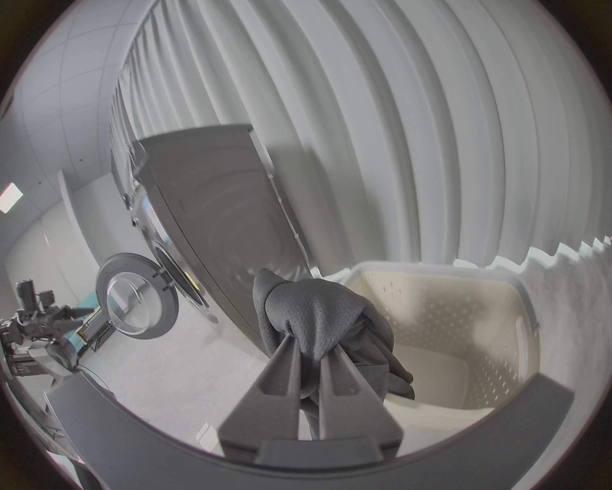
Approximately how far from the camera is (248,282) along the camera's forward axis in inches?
17.76

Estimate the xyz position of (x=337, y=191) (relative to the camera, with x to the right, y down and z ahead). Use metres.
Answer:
(0.126, -0.215, 0.646)

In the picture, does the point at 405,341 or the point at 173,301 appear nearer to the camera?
the point at 405,341

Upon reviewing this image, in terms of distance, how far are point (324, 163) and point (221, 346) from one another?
1.03 metres

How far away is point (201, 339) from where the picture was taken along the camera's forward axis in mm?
847

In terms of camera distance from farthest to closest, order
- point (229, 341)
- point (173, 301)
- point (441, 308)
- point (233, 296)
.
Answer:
point (229, 341), point (173, 301), point (233, 296), point (441, 308)

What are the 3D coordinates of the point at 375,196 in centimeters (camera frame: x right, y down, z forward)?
(29.0, -20.0, 65.4)

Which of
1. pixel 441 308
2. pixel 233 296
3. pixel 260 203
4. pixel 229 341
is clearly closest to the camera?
pixel 441 308

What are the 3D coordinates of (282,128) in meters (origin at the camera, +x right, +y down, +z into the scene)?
(-0.103, -0.499, 0.621)

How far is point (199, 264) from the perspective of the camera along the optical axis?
1.124 ft

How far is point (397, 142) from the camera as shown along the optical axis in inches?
18.87

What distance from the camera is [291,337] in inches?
3.13

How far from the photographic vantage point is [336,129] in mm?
557

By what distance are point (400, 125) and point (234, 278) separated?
737mm

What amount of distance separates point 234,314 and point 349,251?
0.57 metres

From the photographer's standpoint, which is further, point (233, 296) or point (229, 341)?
point (229, 341)

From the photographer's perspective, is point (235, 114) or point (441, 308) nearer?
point (441, 308)

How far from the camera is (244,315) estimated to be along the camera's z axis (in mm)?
428

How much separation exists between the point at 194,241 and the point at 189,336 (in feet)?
3.36

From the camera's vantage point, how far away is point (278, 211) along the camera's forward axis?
58.7cm

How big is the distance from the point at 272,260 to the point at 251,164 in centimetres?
32.5

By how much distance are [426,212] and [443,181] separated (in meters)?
0.15

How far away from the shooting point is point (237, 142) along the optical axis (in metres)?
0.45
